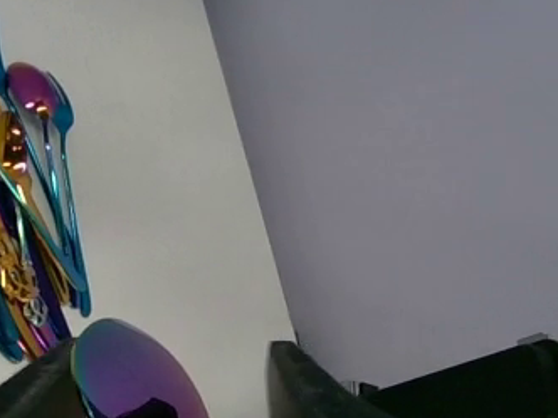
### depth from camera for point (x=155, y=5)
713 millimeters

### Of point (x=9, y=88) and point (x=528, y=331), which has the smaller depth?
point (x=9, y=88)

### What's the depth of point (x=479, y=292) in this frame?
761 millimeters

